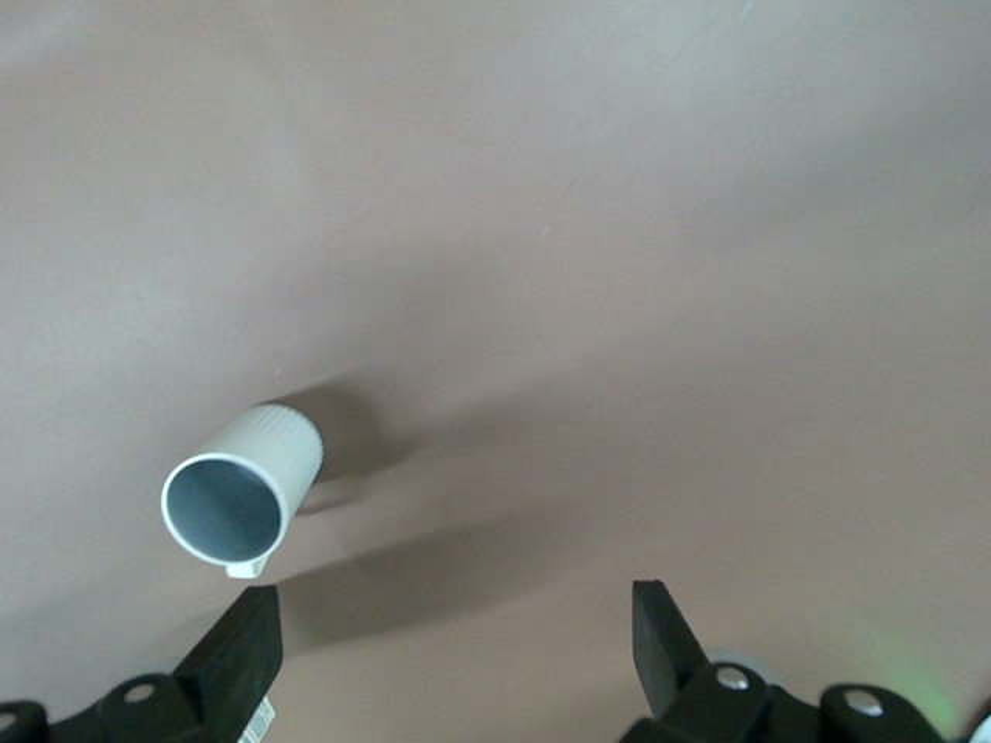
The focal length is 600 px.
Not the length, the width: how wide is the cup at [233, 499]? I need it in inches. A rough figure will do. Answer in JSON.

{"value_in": 3}

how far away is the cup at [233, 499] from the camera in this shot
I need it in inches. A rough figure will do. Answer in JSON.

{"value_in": 17}

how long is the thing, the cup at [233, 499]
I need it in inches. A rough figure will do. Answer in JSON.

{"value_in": 5}

